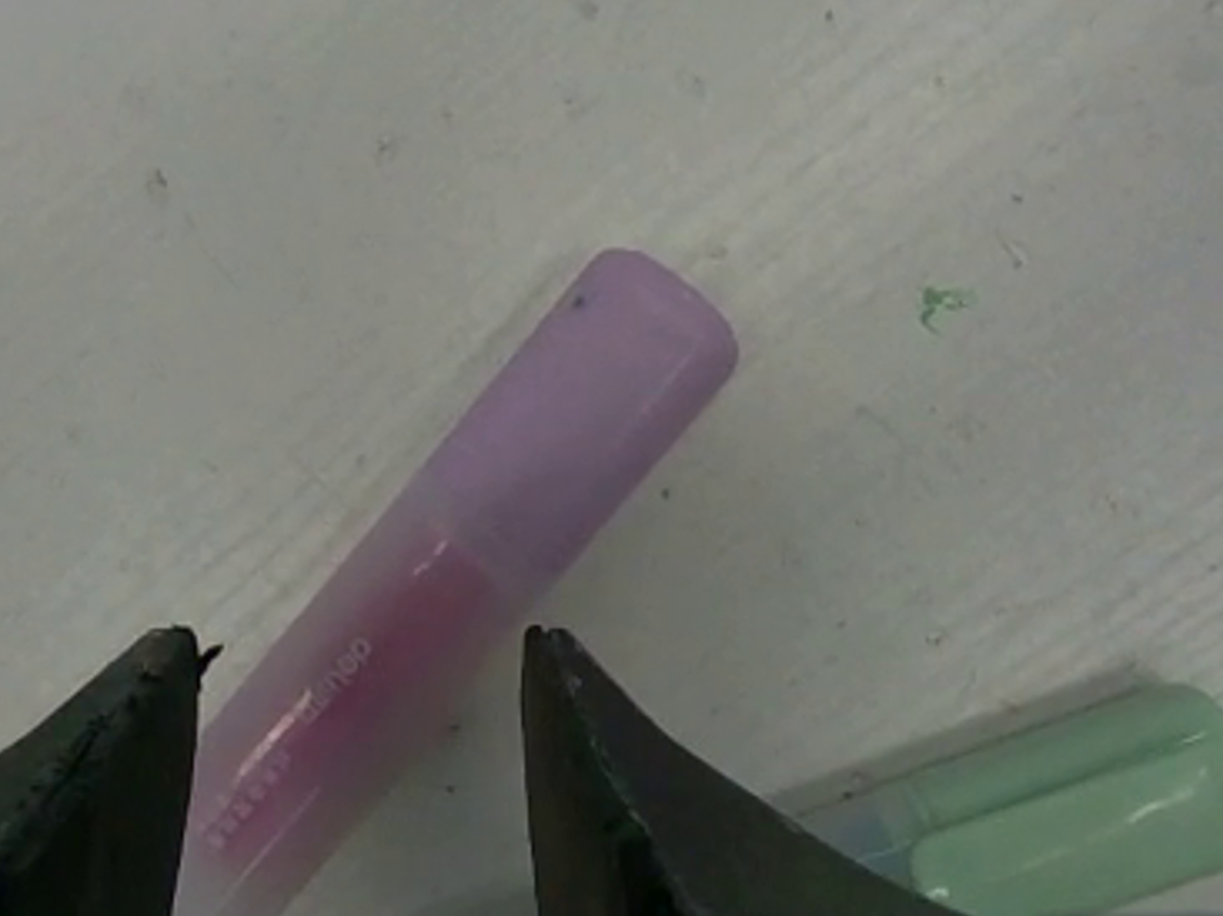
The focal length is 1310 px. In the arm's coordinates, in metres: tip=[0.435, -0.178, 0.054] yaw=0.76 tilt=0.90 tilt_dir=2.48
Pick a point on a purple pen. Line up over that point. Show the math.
Purple pen: at (633, 352)
Spot straight below the gripper: (425, 620)
Error right in the image ≈ 0.028 m
Error up in the image ≈ 0.037 m
Image right, in the arm's axes = (cos(yaw), sin(yaw)) = (cos(0.76), sin(0.76)) = (0.725, 0.689)
Image up, in the arm's axes = (-sin(yaw), cos(yaw)) = (-0.689, 0.725)
Move = error right * image right + error up * image up = 0.028 * (0.725, 0.689) + 0.037 * (-0.689, 0.725) = (-0.005, 0.046) m
Goal = tip + move = (0.435, -0.178) + (-0.005, 0.046) = (0.430, -0.132) m
Distance to move = sqrt((-0.005)^2 + 0.046^2) = 0.046 m
Already lined up (within 0.02 m)? 0.046 >= 0.02, so no
